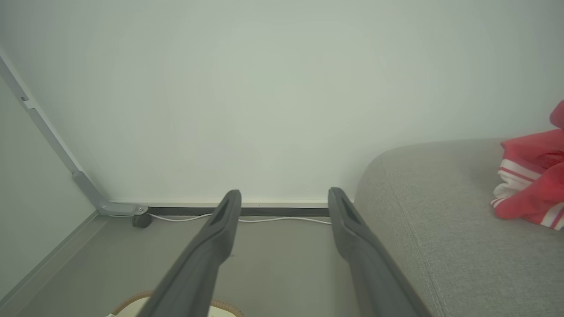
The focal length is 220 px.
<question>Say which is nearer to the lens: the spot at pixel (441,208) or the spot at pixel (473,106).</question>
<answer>the spot at pixel (441,208)</answer>
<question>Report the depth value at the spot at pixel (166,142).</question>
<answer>68.6 centimetres</answer>
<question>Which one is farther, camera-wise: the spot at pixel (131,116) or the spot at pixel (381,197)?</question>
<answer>the spot at pixel (131,116)</answer>
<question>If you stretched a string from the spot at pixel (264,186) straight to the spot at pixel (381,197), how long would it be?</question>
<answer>43.9 centimetres</answer>
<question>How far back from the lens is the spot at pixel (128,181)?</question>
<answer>81.7 centimetres</answer>
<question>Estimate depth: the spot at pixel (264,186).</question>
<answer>74.0 centimetres</answer>
